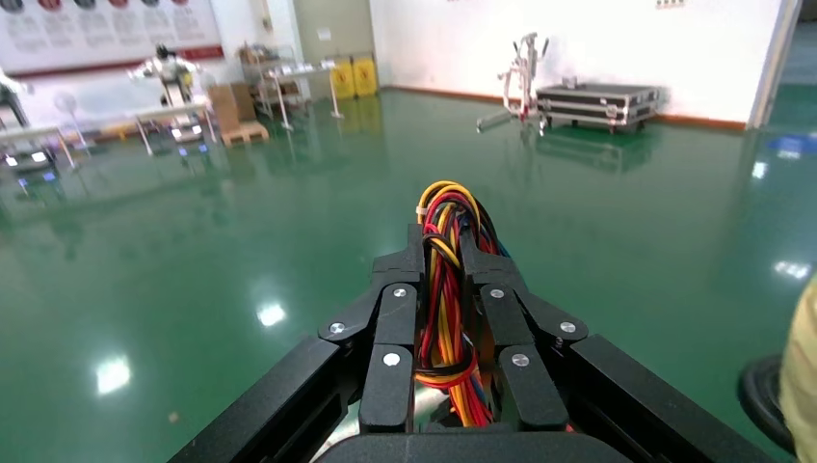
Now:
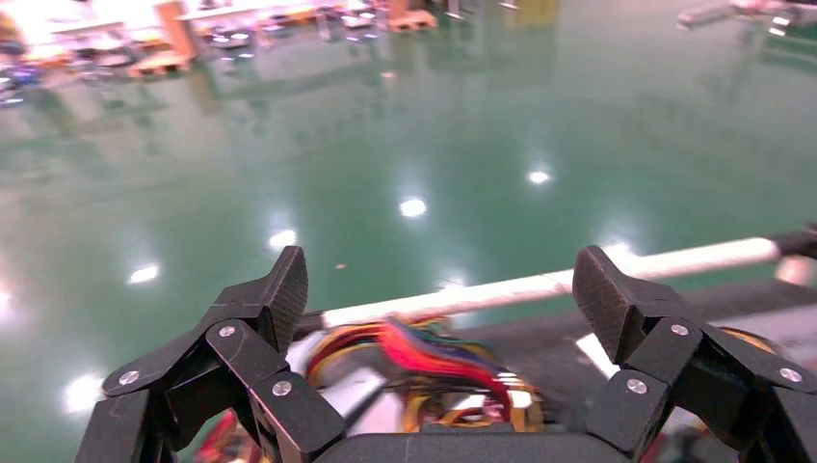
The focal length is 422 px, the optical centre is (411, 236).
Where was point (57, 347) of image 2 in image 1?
out of view
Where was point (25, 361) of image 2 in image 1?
out of view
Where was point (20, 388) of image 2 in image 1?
out of view
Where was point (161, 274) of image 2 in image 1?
out of view
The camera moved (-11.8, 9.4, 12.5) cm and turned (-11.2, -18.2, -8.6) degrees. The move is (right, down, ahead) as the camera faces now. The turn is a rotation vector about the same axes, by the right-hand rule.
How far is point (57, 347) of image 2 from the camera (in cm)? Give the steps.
Same point in image 1: out of view, so can't triangulate
Depth by eye: about 168.1 cm
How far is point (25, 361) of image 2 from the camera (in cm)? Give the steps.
Same point in image 1: out of view, so can't triangulate
Depth by eye: about 164.6 cm
